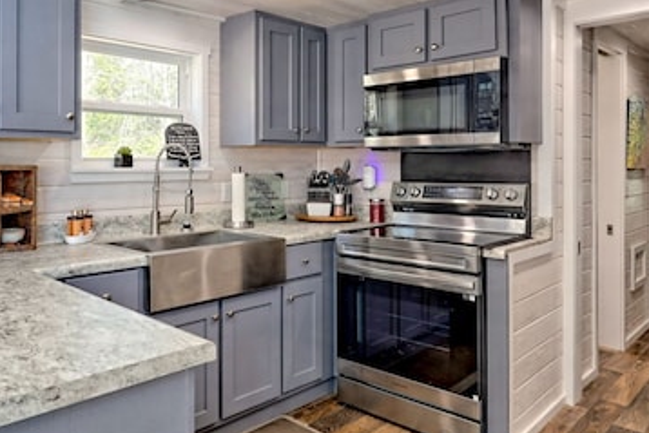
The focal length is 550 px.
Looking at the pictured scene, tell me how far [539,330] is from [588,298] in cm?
86

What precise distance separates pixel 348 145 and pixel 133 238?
1.47 meters

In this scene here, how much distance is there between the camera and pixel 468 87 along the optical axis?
2.84m

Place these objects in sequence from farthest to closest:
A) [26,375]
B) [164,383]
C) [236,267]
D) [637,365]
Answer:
[637,365]
[236,267]
[164,383]
[26,375]

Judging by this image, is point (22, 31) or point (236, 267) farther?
point (236, 267)

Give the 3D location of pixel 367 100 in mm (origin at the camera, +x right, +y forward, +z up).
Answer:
(237, 3233, 682)

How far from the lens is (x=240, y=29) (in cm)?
309

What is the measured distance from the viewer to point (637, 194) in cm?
452

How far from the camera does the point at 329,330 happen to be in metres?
3.15

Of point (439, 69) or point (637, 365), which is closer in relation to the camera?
point (439, 69)

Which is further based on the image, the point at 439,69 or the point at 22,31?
the point at 439,69

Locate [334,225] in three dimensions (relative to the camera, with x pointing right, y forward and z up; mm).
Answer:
(44, 3374, -44)

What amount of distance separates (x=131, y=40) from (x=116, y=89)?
0.90ft

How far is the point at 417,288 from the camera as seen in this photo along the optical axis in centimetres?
281

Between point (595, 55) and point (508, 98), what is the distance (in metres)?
1.21

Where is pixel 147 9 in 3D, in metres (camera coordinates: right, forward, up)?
(-0.96, 2.79, 1.12)

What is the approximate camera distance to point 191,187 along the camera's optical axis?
121 inches

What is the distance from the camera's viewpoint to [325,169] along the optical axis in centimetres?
398

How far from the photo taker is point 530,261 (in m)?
2.85

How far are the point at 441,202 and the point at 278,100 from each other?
3.67 ft

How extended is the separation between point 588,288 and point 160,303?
2660 millimetres

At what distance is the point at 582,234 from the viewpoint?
11.4 feet

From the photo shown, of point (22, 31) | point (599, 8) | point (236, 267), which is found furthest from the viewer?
point (599, 8)
